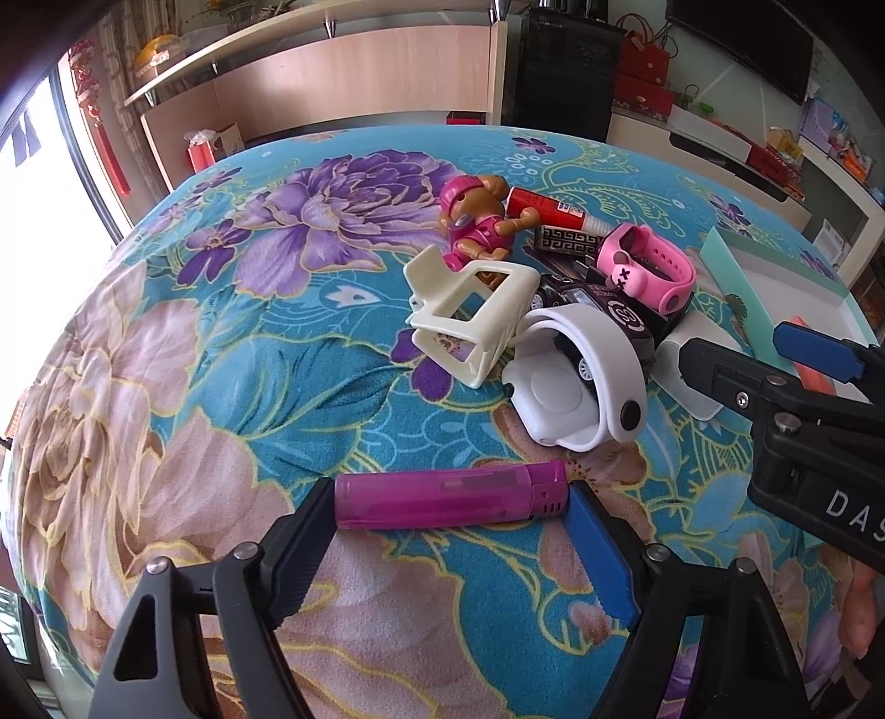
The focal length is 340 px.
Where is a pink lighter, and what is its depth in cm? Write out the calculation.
Position in the image: (508, 493)
Endpoints: (449, 469), (453, 525)
Size in pixels = √((453 − 449)² + (525 − 469)²) = 56 px
Real size ≈ 1.9 cm
Depth = focal length × real size / size in pixels = 340 × 1.9 / 56 = 11.5 cm
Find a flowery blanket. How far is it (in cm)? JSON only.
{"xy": [241, 358], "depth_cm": 14.6}
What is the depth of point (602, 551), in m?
0.077
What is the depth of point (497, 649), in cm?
8.8
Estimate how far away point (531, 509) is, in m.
0.106
